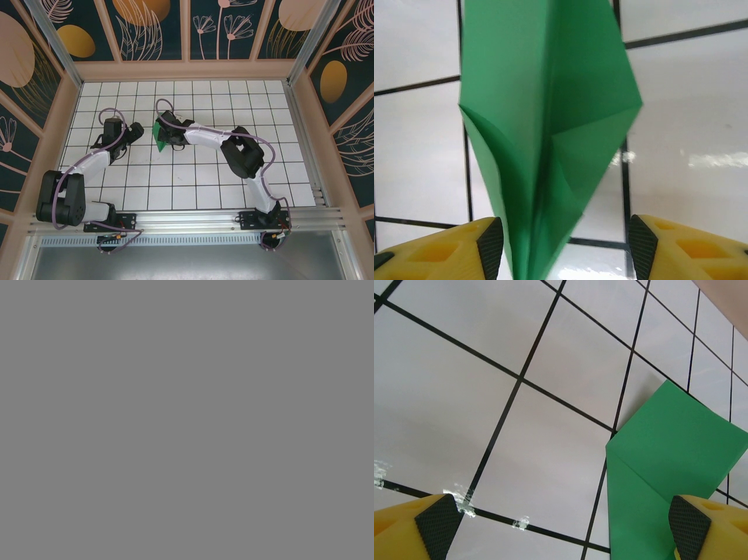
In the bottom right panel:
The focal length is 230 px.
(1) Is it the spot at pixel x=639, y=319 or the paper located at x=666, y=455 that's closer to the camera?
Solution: The paper located at x=666, y=455
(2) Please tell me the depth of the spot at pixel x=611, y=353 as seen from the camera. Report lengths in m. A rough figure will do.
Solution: 0.24 m
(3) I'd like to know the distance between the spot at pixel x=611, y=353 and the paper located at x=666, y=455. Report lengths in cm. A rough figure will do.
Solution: 11 cm
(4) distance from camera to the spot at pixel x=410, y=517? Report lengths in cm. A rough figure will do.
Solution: 7 cm
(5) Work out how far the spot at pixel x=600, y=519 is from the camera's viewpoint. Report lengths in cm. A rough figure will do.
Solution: 19 cm
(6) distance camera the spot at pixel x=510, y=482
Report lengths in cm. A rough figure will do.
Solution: 16 cm
